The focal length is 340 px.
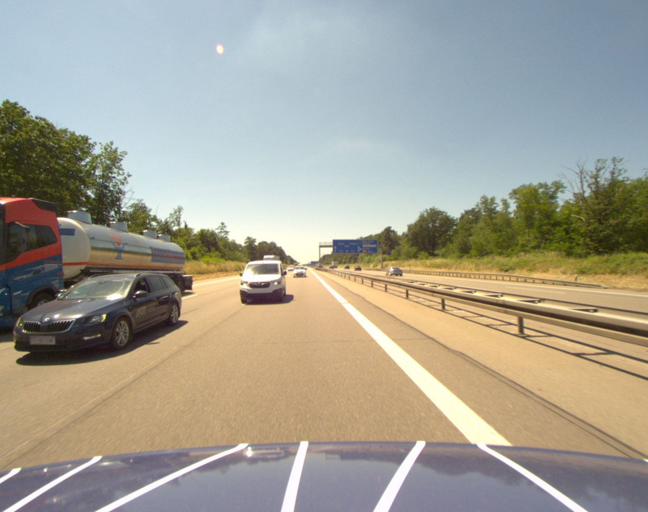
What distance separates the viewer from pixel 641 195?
5478 centimetres

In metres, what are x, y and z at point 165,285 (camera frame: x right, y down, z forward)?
(-4.31, 0.80, 8.98)

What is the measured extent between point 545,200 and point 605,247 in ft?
41.6

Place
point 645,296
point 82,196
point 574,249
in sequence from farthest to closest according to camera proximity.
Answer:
point 574,249
point 82,196
point 645,296

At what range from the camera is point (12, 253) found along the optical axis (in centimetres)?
838

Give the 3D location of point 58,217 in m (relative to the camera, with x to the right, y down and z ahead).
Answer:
(-8.20, -1.17, 10.10)

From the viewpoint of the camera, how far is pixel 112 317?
6224 mm

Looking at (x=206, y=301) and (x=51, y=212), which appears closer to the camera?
(x=51, y=212)

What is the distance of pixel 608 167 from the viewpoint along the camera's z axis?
53105 millimetres

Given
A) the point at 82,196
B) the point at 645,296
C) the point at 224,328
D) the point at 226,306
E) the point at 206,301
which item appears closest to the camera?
the point at 224,328

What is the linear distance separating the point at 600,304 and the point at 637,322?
575cm

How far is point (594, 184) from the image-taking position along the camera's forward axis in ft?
178

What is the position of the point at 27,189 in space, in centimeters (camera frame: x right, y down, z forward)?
(-2675, -588, 2943)

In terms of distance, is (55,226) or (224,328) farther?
(55,226)

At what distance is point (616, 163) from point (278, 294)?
62.4 meters

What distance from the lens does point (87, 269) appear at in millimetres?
11720

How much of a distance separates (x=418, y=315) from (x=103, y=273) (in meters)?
11.6

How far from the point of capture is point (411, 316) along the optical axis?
34.5 ft

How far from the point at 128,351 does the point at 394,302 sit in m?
10.2

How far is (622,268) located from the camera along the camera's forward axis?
95.2ft

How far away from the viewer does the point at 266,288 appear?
45.1ft

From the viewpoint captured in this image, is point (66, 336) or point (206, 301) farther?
point (206, 301)

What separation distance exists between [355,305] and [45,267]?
32.7 ft
